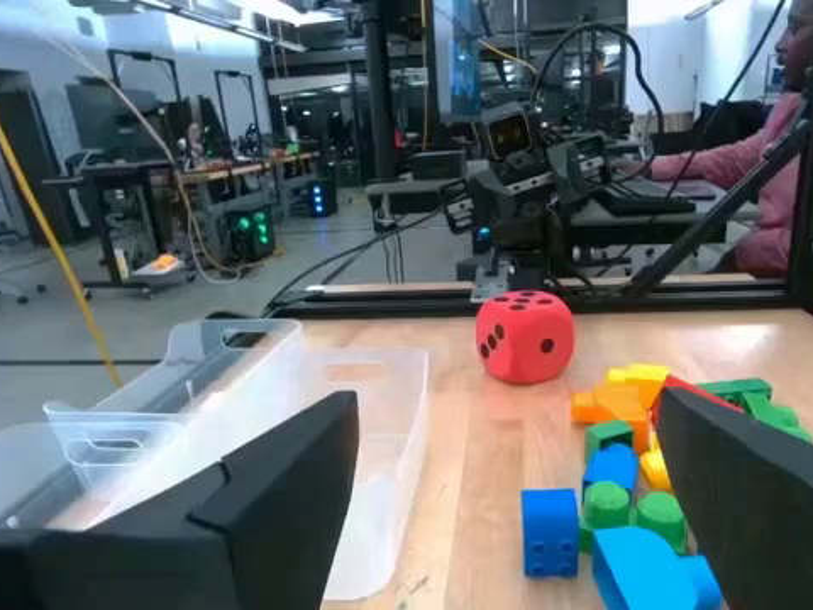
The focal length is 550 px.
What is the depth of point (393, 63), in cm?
119.5
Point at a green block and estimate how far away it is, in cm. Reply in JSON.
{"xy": [605, 432], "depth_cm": 41.5}
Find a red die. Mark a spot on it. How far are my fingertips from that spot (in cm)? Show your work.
Where the fingertips would meet: pixel (504, 407), depth ≈ 11.0 cm
Red die: pixel (525, 319), depth ≈ 54.2 cm
Forward = object depth − fingertip depth = 54.2 − 11.0 = 43.2 cm
Right of the fingertips ≈ 6.1 cm
Down from the fingertips ≈ -1.1 cm
Distance = √(forward² + right² + down²) = √(43.2² + 6.1² + (-1.1)²) = 43.6 cm
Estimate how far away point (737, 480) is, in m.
0.080
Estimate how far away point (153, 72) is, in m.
4.913
